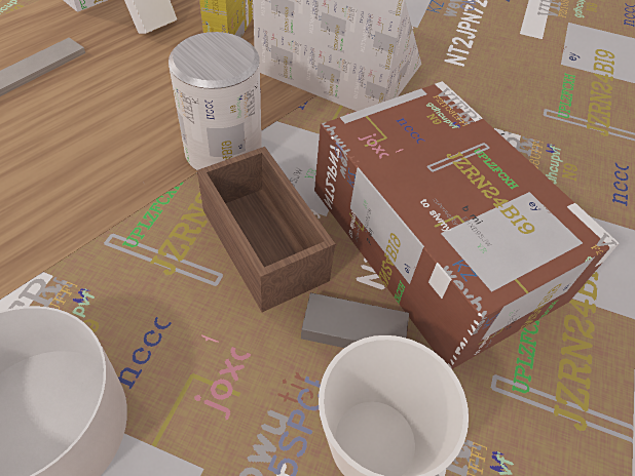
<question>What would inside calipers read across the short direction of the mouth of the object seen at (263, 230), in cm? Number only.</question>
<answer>5.0</answer>
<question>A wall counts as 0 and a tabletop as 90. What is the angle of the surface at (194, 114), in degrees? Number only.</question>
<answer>0</answer>
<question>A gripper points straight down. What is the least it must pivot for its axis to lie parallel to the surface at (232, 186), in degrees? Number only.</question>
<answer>0</answer>
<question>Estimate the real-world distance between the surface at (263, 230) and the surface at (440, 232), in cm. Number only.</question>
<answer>15.9</answer>
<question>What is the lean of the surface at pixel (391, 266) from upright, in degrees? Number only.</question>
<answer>0</answer>
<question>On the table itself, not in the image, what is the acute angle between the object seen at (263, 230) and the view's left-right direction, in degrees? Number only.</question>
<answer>60</answer>
